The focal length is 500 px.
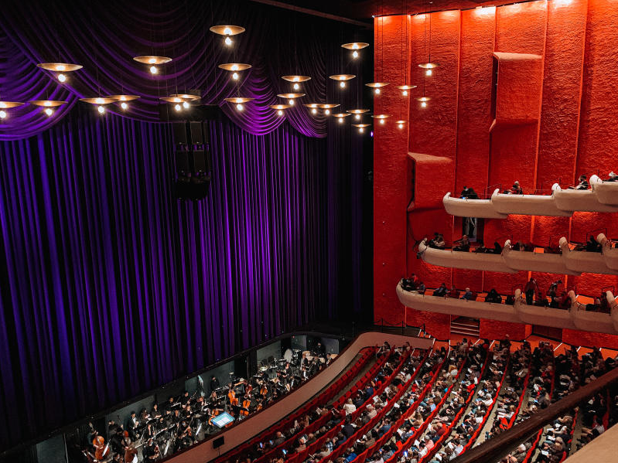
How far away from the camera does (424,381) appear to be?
11.4 metres

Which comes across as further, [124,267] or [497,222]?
[497,222]

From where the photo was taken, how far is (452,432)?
30.0 feet

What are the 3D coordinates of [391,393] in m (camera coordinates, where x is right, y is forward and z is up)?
(1.79, 10.86, -3.49)

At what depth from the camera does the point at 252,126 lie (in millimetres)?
12552

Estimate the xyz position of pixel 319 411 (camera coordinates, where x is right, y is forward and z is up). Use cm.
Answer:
(22, 1042, -374)

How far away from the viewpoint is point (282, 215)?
14390 millimetres

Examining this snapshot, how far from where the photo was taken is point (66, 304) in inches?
389

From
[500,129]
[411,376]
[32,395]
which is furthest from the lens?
[500,129]

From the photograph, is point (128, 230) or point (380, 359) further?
point (380, 359)

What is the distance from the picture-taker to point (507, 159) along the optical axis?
14182 mm

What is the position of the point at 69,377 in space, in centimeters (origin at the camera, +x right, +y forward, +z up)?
(-476, 998, -290)

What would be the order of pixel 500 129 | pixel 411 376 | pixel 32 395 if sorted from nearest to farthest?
pixel 32 395 → pixel 411 376 → pixel 500 129

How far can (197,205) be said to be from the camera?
12.0 m

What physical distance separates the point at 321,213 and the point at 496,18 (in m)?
7.37

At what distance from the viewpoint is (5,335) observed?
897cm

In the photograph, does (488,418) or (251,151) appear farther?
(251,151)

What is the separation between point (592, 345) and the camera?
531 inches

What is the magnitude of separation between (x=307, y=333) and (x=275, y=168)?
16.1ft

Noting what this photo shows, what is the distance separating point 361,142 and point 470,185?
3.50 meters

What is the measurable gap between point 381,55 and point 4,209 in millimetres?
10619

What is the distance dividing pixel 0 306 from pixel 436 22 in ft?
42.1

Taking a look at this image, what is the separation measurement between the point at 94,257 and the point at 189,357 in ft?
11.5
